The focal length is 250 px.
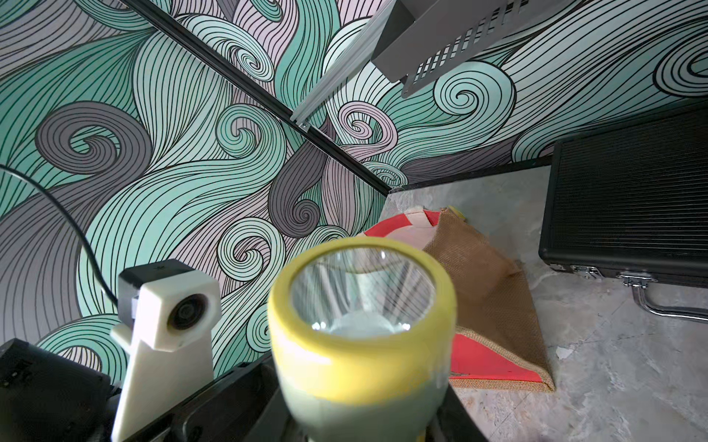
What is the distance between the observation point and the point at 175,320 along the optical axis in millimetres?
125

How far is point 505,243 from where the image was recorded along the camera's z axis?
0.49 metres

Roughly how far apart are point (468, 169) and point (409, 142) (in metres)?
0.17

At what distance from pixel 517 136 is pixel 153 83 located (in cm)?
79.7

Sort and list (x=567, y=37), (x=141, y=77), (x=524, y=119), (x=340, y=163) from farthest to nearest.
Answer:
(x=340, y=163) > (x=141, y=77) > (x=524, y=119) > (x=567, y=37)

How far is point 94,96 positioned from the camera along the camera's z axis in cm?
50.4

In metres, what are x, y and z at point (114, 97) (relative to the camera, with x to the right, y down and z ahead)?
(-0.516, -0.237, 0.520)

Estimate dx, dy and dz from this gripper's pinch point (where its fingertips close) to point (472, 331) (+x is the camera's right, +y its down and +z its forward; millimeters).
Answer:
(122, 64, 176)

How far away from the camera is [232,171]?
2.152 feet

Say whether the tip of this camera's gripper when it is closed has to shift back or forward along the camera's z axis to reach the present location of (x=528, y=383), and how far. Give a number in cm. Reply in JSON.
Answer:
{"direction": "forward", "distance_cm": 25.7}

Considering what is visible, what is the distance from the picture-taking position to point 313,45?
1.674 ft

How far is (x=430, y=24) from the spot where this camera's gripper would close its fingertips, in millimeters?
274

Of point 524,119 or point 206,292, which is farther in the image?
point 524,119

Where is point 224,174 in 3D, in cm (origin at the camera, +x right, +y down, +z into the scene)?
(-35.4, -10.6, 64.4)

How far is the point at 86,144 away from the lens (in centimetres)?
49.9

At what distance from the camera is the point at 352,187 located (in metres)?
0.88

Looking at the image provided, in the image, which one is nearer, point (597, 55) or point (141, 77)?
point (597, 55)

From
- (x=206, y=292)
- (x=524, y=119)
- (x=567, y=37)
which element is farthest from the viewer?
(x=524, y=119)

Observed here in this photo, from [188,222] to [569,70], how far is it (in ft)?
2.60

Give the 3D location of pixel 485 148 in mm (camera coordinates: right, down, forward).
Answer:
(290, -151, 578)

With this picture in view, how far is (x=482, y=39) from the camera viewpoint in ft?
0.79

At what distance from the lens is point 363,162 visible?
0.82 metres

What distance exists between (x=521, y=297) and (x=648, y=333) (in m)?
0.14

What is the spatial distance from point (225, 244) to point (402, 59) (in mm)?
587

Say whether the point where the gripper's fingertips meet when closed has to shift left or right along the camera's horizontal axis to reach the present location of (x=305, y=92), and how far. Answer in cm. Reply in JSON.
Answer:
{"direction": "left", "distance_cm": 13.8}

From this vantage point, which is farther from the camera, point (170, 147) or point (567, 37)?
point (170, 147)

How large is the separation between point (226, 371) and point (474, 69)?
0.53 m
